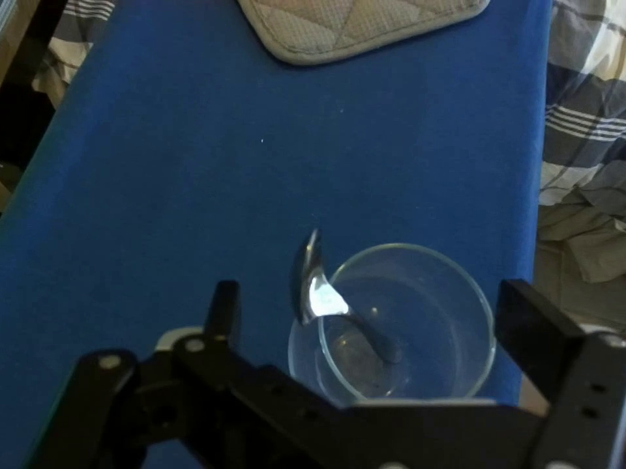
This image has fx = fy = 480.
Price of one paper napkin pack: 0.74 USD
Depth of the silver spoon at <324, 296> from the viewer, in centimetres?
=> 16.5
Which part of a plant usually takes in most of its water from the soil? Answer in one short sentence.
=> The roots take in most of a plant's water from the soil.
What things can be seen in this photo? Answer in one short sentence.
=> A clear glass container with a metal utensil in it, a blue covered surface, a quilted pad, checked fabric and a black gripper are in view.
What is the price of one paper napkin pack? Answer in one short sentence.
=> One paper napkin pack costs 0.74 USD.
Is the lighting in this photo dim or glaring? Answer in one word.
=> Dim
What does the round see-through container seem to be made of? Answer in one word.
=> Glass
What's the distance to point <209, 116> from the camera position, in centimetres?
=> 33.0
